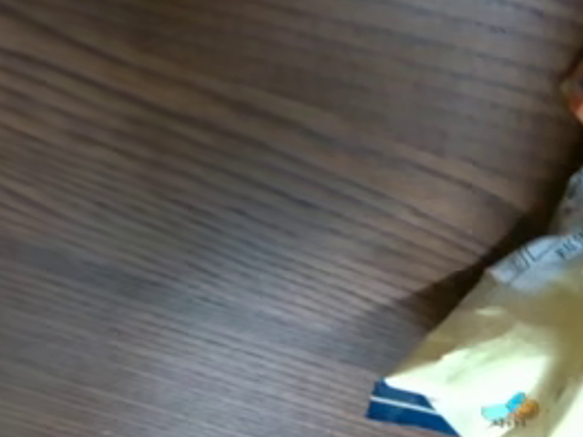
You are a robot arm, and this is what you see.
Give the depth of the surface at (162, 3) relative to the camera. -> About 209mm
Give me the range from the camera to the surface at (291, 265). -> About 240mm
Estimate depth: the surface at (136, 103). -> About 221mm
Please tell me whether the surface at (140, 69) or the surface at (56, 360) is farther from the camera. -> The surface at (56, 360)
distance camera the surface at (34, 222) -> About 238mm
